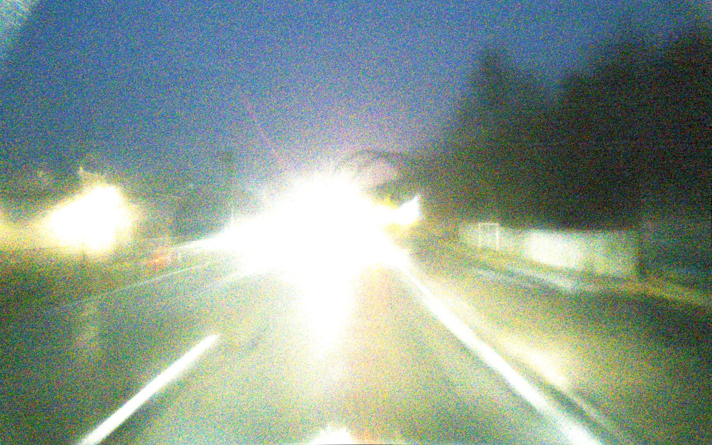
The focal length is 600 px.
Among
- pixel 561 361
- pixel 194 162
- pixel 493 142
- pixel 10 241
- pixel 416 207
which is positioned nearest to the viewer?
pixel 561 361

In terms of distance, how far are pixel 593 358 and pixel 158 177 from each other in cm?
7657

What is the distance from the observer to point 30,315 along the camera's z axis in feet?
35.2

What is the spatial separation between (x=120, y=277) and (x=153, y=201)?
208 ft

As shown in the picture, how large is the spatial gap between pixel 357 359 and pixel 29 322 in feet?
22.9

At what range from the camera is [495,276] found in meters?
14.8

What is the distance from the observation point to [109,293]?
13695 millimetres

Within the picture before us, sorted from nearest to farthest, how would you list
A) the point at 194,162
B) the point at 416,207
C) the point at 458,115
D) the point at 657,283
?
1. the point at 657,283
2. the point at 458,115
3. the point at 194,162
4. the point at 416,207

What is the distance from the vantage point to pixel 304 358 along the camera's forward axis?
266 inches

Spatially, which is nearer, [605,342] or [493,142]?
[605,342]

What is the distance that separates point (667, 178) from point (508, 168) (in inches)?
944

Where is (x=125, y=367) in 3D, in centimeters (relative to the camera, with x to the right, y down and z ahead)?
(-260, 156, 657)

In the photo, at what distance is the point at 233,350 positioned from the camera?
7468mm

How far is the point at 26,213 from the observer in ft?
252

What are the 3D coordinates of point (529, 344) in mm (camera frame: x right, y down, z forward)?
(1937, 1383, 6908)

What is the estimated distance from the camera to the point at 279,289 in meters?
14.1

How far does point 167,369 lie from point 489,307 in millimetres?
5349

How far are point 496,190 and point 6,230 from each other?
68.9 m

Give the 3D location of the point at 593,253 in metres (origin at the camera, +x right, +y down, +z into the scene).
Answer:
(5.56, 0.79, 14.39)

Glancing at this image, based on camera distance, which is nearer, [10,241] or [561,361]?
[561,361]

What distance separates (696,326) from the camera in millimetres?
7431

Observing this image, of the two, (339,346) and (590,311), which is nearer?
(339,346)

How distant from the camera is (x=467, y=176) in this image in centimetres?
3287
